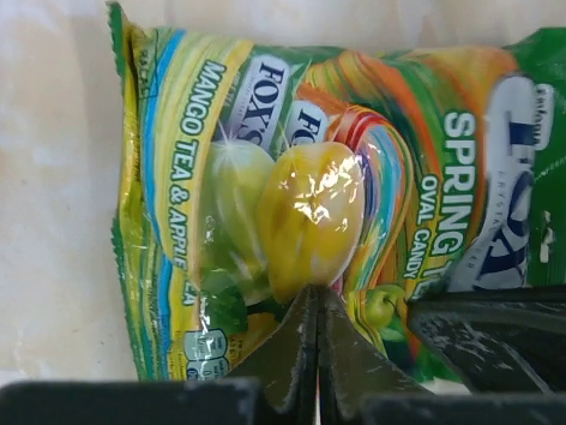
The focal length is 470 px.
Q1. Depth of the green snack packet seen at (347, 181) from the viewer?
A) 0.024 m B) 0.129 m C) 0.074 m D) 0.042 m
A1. B

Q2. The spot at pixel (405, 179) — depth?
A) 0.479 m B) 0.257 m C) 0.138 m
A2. C

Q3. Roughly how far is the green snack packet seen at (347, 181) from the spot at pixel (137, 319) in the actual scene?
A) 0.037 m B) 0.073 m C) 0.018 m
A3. B

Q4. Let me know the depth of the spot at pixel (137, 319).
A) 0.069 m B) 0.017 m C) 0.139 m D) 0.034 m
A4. C

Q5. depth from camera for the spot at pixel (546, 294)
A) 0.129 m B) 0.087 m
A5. A

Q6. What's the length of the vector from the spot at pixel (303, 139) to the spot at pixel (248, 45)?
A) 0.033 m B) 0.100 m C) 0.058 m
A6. A

